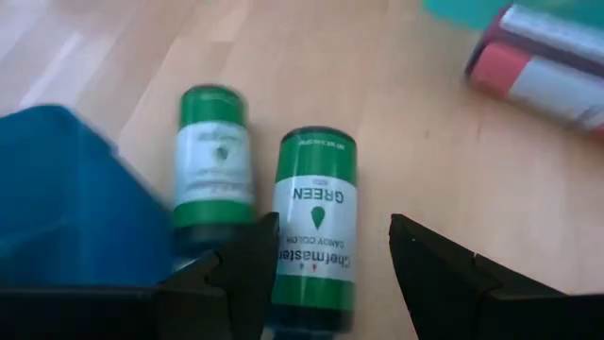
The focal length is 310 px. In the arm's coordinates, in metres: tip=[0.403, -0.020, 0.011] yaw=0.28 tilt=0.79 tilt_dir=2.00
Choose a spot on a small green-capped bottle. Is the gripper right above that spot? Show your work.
Small green-capped bottle: pixel (314, 212)
Spot straight below the gripper: (332, 226)
Offset right in the image ≈ -0.005 m
Offset up in the image ≈ 0.001 m
Image right, in the arm's axes = (cos(yaw), sin(yaw)) = (cos(0.28), sin(0.28)) = (0.961, 0.276)
Image up, in the arm's axes = (-sin(yaw), cos(yaw)) = (-0.276, 0.961)
Move = offset right × image right + offset up × image up = -0.005 × (0.961, 0.276) + 0.001 × (-0.276, 0.961) = (-0.005, 0.000) m
Goal = tip + move = (0.403, -0.020) + (-0.005, 0.000) = (0.398, -0.020) m
Length of the move = √((-0.005)² + 0.000²) = 0.005 m
Lined up (within 0.02 m)? 0.005 < 0.02, so yes
